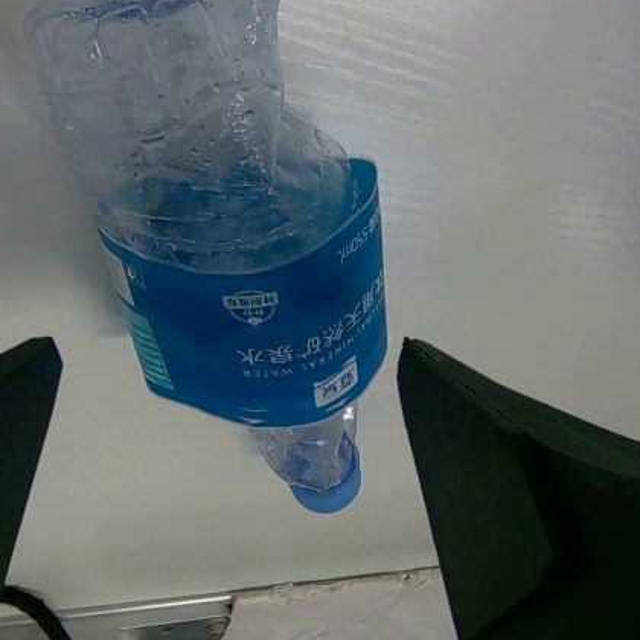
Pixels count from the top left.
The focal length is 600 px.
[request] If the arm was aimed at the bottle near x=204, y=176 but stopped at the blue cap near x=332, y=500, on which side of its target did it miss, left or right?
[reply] right
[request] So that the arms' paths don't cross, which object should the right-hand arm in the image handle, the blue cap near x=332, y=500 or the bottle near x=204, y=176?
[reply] the blue cap
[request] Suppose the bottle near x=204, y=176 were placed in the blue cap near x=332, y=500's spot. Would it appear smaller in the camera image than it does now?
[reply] yes
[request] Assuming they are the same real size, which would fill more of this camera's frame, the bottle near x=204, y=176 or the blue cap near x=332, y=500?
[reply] the bottle
